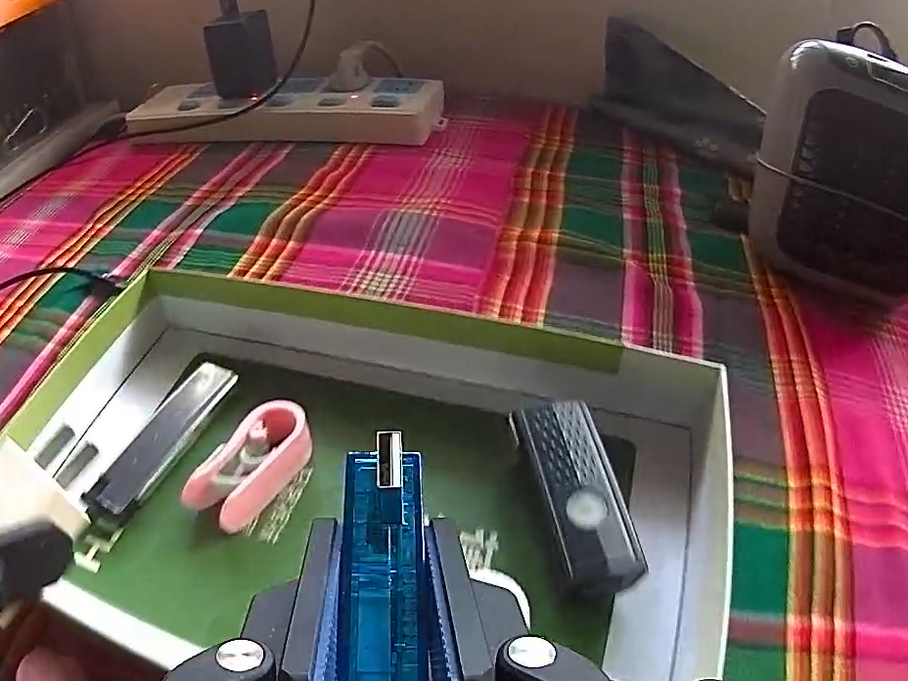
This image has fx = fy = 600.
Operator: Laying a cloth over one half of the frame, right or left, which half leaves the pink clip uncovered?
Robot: Right.
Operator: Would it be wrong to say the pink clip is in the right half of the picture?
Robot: Yes.
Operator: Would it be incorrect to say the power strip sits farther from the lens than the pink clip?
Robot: No.
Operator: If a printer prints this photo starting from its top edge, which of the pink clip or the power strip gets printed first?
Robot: The power strip.
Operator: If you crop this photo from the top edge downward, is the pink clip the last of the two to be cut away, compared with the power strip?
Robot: Yes.
